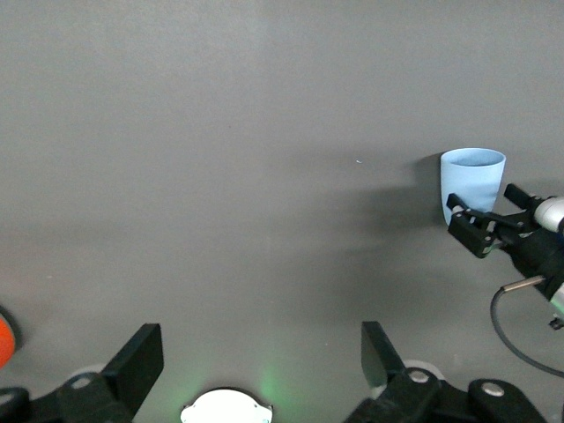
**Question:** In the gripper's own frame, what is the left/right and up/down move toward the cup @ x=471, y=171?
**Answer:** 26cm right, 10cm up

